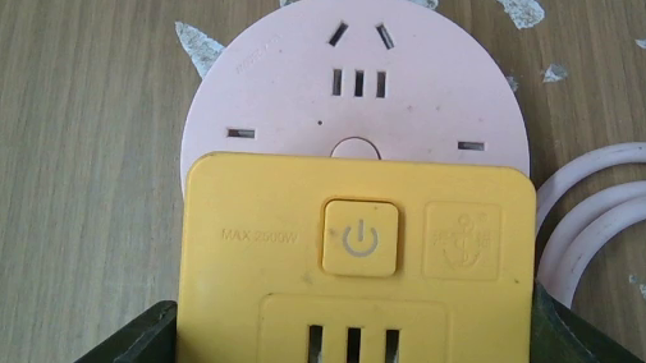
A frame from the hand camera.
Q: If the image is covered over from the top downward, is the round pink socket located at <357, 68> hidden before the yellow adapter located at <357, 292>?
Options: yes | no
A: yes
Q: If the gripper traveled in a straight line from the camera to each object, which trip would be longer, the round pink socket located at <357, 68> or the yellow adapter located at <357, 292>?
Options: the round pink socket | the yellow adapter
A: the round pink socket
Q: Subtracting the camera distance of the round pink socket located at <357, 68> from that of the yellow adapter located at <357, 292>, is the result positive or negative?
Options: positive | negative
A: negative
